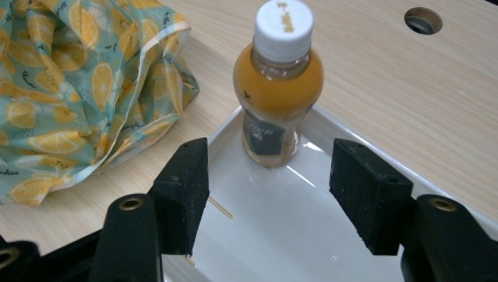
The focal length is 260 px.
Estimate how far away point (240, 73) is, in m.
0.159
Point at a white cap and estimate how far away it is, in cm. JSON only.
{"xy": [284, 17], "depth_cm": 12.7}
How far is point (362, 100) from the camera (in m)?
0.302
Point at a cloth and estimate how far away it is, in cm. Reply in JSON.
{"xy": [99, 86], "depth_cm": 27.1}
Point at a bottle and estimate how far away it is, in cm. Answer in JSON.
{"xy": [277, 69], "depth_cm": 14.1}
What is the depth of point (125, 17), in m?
0.268
